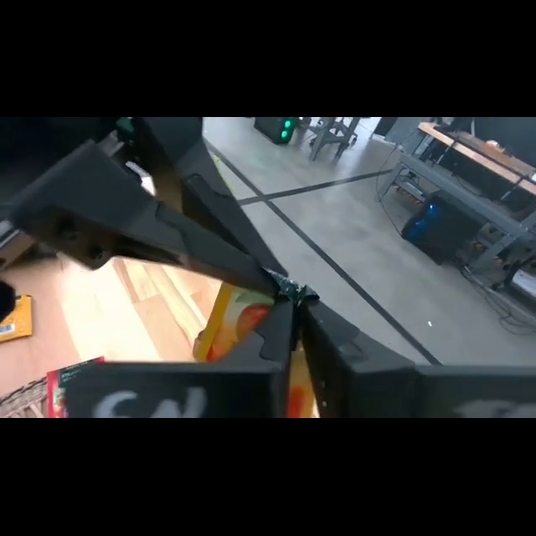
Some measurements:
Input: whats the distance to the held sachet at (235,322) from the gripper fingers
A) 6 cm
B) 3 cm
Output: B
